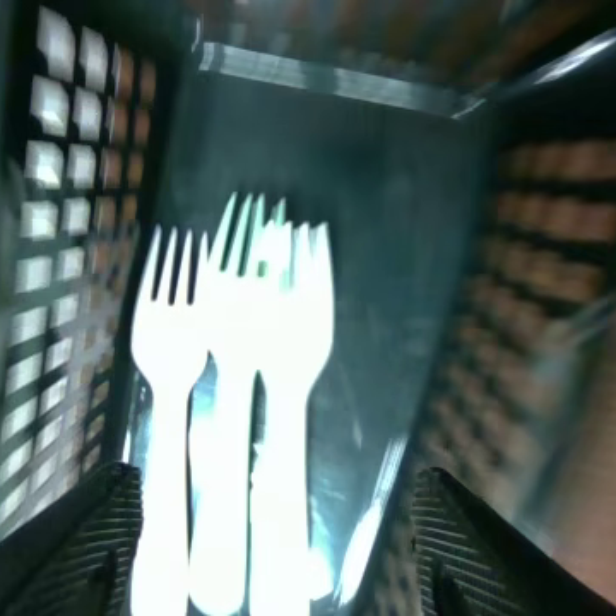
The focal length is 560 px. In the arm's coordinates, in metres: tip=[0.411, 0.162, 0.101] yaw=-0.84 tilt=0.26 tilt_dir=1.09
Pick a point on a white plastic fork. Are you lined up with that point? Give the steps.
White plastic fork: at (235, 324)
Spot straight below the gripper: (303, 347)
Error right in the picture ≈ -0.025 m
Error up in the picture ≈ 0.008 m
Picture right, in the arm's axes = (cos(yaw), sin(yaw)) = (cos(-0.84), sin(-0.84)) = (0.667, -0.745)
Picture up, in the arm's axes = (-sin(yaw), cos(yaw)) = (0.745, 0.667)
Move = error right × picture right + error up × picture up = -0.025 × (0.667, -0.745) + 0.008 × (0.745, 0.667) = (-0.011, 0.024) m
New position = tip + move = (0.411, 0.162) + (-0.011, 0.024) = (0.400, 0.186) m
Length of the move = √((-0.011)² + 0.024²) = 0.026 m
Lined up (within 0.02 m)? 0.026 ≥ 0.02, so no
